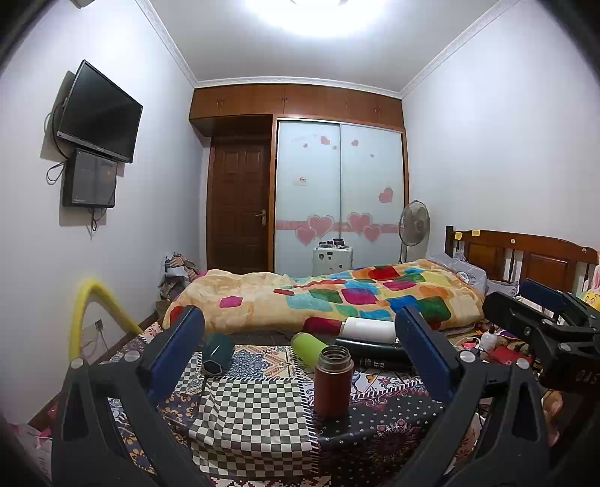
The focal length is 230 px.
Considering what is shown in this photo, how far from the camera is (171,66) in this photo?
1.46 metres

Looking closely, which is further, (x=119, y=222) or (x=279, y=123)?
(x=279, y=123)

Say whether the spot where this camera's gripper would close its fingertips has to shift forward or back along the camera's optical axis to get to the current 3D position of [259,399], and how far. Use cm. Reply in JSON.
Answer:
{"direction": "forward", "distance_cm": 22.0}

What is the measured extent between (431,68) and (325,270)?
234.5 cm

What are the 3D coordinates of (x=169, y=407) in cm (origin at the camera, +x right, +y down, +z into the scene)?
(-22.9, 29.0, 27.2)

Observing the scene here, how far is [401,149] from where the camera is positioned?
2.42 metres

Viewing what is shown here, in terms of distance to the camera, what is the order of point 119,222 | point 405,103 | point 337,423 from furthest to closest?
point 405,103, point 119,222, point 337,423

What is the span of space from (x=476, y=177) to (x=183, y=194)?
9.371 feet

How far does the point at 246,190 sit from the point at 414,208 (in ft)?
6.81

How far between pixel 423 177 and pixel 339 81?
4.896 feet

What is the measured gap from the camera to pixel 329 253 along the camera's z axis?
2082 mm

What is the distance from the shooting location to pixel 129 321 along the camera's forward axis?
46.48 inches

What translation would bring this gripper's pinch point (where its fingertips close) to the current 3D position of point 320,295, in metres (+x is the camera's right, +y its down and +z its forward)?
(0.086, 0.201, 0.857)

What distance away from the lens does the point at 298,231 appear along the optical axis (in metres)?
2.44

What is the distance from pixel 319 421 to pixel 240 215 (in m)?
2.89

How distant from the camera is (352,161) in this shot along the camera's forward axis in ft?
7.88

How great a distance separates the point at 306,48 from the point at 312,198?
1594mm

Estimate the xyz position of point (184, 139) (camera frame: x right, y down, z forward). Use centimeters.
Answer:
(-131.9, -114.9, 220.0)

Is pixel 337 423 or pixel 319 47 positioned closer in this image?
pixel 337 423

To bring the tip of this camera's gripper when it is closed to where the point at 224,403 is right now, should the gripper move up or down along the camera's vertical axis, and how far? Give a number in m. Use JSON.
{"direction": "down", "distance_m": 0.262}

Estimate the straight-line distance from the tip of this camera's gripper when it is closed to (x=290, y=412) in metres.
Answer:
0.32

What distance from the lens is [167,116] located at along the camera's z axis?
1.69 m

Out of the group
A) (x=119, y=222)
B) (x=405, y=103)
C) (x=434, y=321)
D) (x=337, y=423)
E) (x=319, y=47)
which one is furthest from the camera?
(x=405, y=103)

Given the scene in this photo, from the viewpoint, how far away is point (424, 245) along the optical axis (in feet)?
6.98

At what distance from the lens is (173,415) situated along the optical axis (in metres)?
0.26

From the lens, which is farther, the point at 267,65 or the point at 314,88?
the point at 314,88

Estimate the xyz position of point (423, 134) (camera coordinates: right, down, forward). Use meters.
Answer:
(1.294, -1.118, 1.986)
